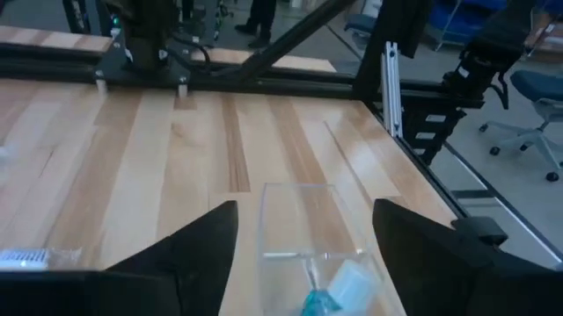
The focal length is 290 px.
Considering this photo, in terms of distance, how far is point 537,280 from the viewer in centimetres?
4.6

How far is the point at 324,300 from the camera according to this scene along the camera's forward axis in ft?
0.534

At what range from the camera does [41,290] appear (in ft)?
0.113

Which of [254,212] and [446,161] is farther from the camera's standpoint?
[446,161]

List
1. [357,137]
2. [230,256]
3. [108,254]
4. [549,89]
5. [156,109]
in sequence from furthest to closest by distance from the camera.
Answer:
[549,89]
[357,137]
[156,109]
[108,254]
[230,256]

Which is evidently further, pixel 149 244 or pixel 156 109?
pixel 156 109

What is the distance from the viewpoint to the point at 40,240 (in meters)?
0.217

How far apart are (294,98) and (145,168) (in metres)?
0.265

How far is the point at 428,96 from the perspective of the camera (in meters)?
0.543

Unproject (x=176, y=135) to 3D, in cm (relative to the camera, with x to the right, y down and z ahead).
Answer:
(-13.0, -3.0, 34.5)

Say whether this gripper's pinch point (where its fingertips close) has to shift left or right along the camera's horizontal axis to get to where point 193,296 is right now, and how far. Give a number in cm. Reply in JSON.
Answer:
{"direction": "left", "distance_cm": 3.1}

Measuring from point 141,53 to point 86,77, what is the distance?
0.279 ft

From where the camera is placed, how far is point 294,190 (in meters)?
0.309

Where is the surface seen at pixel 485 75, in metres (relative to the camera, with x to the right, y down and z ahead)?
(0.391, -0.166, 0.545)

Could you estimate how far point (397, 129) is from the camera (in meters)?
0.445

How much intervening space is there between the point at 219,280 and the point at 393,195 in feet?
0.951

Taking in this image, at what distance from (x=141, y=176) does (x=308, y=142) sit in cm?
20.6

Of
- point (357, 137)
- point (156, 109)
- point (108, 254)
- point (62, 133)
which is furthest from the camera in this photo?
point (357, 137)

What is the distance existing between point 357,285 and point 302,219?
120 mm

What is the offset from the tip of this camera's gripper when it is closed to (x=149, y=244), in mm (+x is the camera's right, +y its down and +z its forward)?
(-119, 49, 122)

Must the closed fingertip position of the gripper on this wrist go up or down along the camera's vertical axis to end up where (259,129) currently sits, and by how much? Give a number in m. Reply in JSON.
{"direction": "up", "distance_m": 0.061}

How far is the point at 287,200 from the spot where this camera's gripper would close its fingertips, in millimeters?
189

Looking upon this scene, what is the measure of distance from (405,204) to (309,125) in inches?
6.81

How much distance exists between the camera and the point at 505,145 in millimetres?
2291

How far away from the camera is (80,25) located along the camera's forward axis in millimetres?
1879

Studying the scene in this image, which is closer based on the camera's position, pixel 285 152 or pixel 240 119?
pixel 285 152

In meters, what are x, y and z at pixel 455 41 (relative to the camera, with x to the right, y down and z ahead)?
(2.316, -1.606, 3.797)
